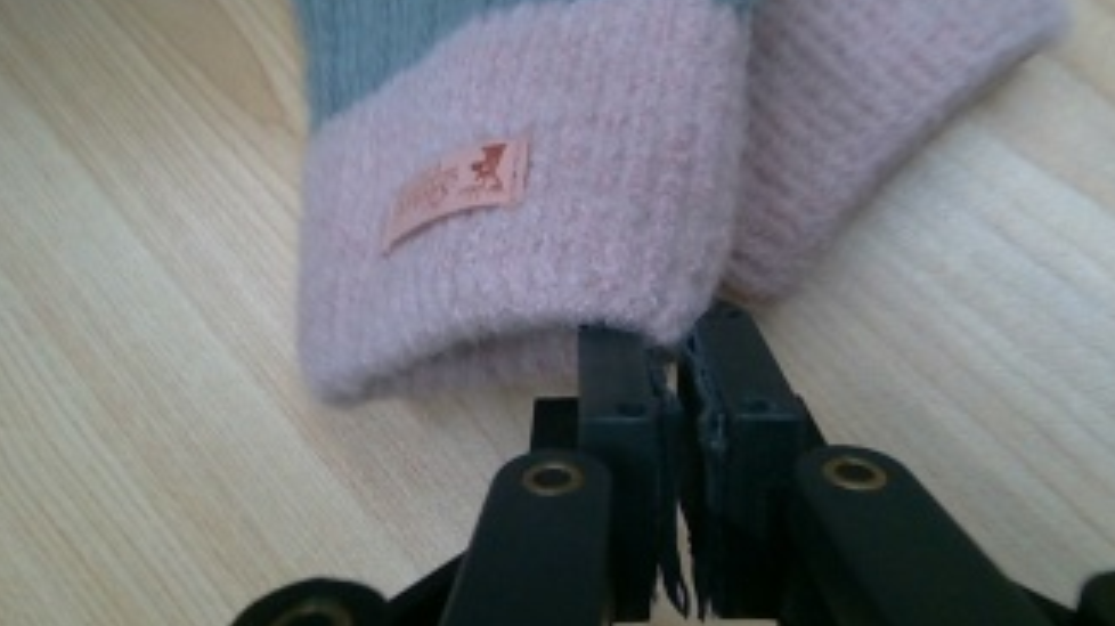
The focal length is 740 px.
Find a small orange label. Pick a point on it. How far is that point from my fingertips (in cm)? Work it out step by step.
Where the fingertips would meet: at (655, 361), depth: about 11.2 cm
Small orange label: at (473, 179), depth: about 11.7 cm
Forward = object depth - fingertip depth = 11.7 - 11.2 = 0.5 cm
Right of the fingertips: about -2.8 cm
Down from the fingertips: about -2.8 cm
Distance = sqrt(forward^2 + right^2 + down^2) = sqrt(0.5^2 + (-2.8)^2 + (-2.8)^2) = 4.0 cm
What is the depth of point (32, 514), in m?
0.149
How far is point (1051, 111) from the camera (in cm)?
13.8
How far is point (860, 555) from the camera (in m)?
0.060
